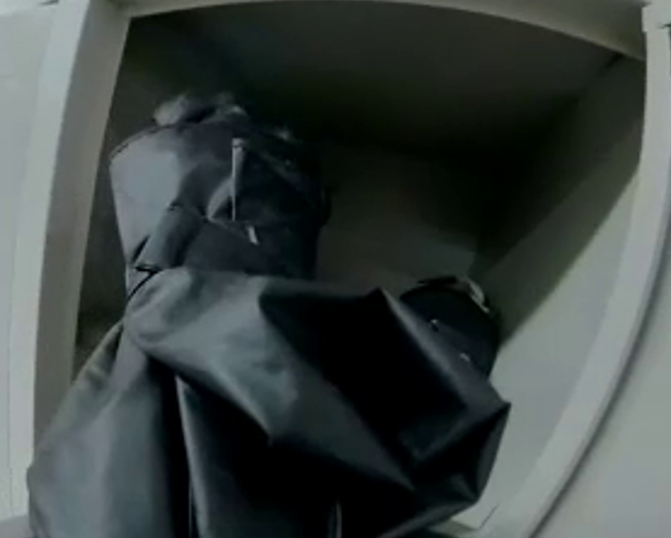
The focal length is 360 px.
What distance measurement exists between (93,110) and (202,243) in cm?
13.1

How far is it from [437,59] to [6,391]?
333 millimetres

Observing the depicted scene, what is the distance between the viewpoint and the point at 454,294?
0.284 m

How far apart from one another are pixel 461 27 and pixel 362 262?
379 millimetres

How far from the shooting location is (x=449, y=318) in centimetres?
27.2

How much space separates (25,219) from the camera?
0.155 m

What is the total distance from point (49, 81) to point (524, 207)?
36.4cm

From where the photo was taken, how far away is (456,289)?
11.28 inches

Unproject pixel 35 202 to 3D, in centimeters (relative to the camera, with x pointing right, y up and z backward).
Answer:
(-15.7, 4.2, -15.3)

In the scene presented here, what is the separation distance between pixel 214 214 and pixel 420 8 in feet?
0.418

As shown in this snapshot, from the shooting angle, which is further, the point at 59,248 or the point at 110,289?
the point at 110,289

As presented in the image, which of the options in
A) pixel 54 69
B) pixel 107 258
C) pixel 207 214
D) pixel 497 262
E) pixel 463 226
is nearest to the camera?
pixel 207 214

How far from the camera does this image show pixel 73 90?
150mm

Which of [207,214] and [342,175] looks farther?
[342,175]

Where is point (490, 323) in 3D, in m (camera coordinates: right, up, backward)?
(0.116, -0.038, -0.280)

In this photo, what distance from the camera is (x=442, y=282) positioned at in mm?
297

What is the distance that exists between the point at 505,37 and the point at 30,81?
24.4 cm

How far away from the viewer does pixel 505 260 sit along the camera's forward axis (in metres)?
0.346

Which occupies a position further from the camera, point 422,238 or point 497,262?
point 422,238

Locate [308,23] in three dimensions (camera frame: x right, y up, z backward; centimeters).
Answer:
(-0.7, 12.9, -18.1)

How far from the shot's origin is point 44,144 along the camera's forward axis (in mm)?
151

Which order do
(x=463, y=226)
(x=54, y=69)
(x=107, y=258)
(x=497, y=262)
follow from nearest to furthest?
(x=54, y=69) → (x=107, y=258) → (x=497, y=262) → (x=463, y=226)

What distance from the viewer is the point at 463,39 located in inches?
6.71
